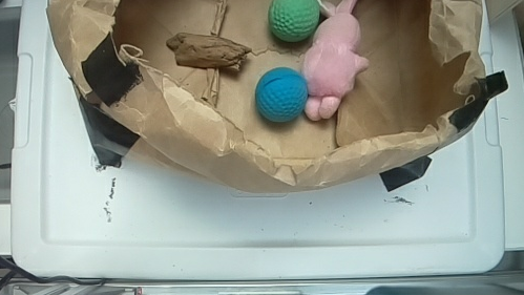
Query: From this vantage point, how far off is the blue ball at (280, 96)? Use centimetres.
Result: 25.7 cm.
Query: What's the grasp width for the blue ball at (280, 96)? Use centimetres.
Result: 3.9 cm.
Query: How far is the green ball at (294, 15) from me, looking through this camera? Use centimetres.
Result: 26.2 cm.
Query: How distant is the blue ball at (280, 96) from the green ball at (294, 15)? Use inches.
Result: 2.6 in.
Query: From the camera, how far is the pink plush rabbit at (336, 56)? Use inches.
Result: 9.9 in.
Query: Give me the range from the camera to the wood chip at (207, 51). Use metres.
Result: 0.278 m.
